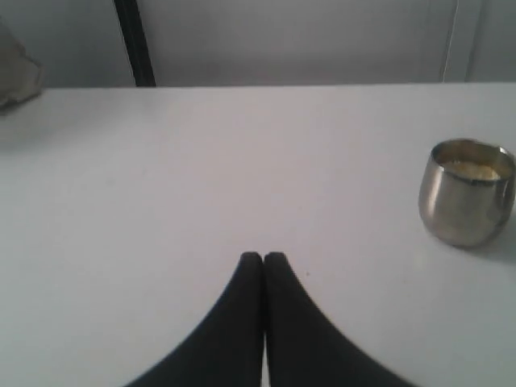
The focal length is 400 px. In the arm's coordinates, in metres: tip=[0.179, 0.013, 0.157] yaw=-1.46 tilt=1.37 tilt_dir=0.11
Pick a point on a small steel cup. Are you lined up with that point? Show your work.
Small steel cup: pixel (466, 203)
Spot straight below the gripper: below the picture
Error right in the picture ≈ 0.164 m
Error up in the picture ≈ 0.175 m
Picture right, in the arm's axes = (cos(yaw), sin(yaw)) = (cos(-1.46), sin(-1.46)) = (0.111, -0.994)
Picture up, in the arm's axes = (-sin(yaw), cos(yaw)) = (0.994, 0.111)
Move = error right × picture right + error up × picture up = 0.164 × (0.111, -0.994) + 0.175 × (0.994, 0.111) = (0.192, -0.144) m
Target = tip + move = (0.179, 0.013) + (0.192, -0.144) = (0.371, -0.131) m
Distance to move = √(0.192² + (-0.144)²) = 0.240 m
Lined up (within 0.02 m)? 0.240 ≥ 0.02, so no
